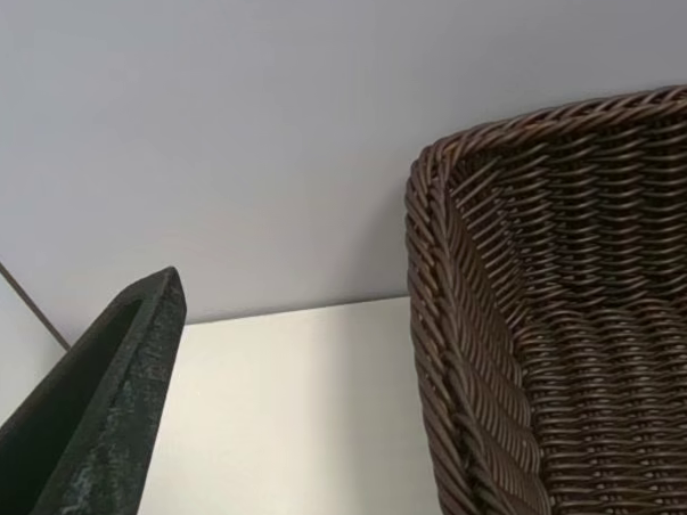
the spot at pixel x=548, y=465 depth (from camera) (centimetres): 29
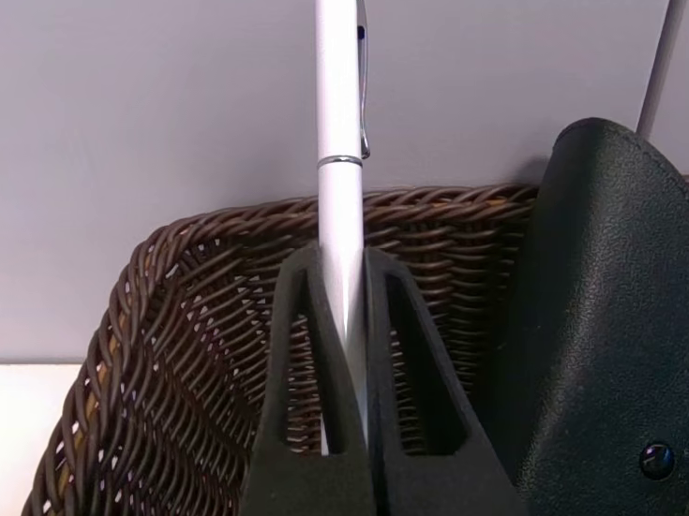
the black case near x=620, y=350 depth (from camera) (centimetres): 17
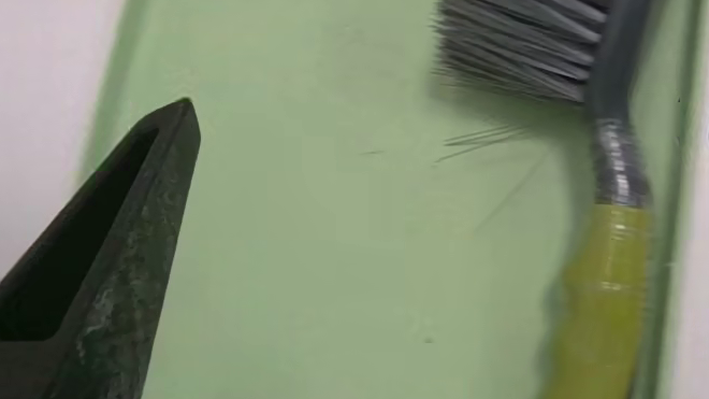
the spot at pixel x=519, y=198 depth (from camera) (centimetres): 27
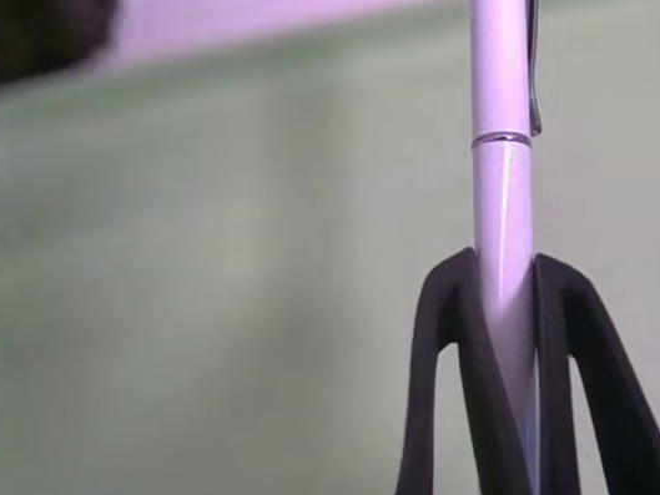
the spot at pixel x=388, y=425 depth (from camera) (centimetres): 20
